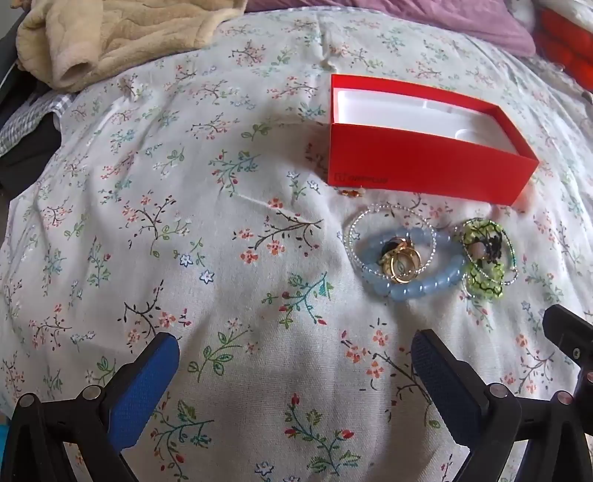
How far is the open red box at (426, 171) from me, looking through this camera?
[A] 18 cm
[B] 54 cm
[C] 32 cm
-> [A]
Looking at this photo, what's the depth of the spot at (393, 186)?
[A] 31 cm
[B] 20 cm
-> [B]
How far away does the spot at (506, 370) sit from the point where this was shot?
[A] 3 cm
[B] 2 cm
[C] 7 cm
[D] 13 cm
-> [D]
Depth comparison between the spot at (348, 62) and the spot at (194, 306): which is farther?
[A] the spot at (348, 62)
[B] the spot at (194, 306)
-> [A]
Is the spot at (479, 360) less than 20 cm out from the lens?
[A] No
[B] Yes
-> [B]
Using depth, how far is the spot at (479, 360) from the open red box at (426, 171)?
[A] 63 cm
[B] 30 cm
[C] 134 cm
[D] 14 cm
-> [D]
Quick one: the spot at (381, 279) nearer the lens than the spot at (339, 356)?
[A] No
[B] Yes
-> [A]
